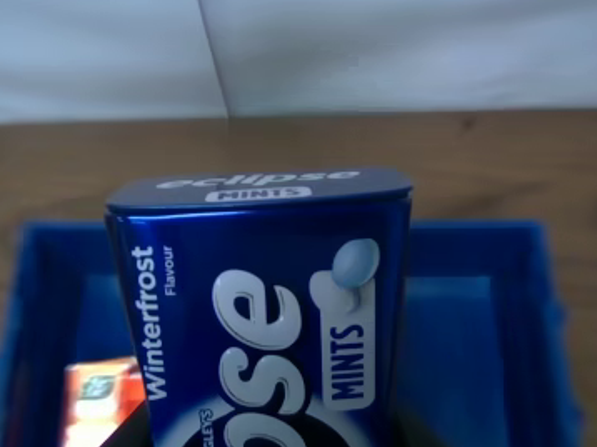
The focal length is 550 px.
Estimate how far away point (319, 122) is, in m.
0.438
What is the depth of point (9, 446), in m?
0.285
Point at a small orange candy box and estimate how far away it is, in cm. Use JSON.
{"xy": [99, 404], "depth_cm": 32.7}
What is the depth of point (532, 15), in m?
0.298
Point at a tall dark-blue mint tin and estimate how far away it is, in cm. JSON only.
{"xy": [255, 324], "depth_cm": 6.1}
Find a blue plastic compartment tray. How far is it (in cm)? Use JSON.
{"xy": [30, 332], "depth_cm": 31.0}
